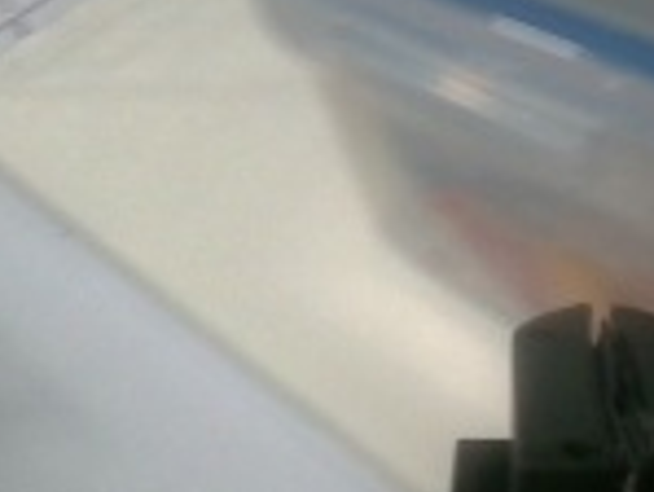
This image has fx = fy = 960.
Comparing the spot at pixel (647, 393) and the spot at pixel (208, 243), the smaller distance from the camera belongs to the spot at pixel (647, 393).
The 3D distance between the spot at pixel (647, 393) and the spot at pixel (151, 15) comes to 19.7 cm.
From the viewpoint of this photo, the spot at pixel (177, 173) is 20.8 cm away.
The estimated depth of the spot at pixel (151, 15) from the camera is 25.2 cm.
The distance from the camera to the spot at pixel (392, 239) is 17.6 cm.
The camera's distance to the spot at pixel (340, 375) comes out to 16.2 cm.
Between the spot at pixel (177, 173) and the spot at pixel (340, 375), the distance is 6.7 cm.
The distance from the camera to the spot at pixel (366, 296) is 17.2 cm.
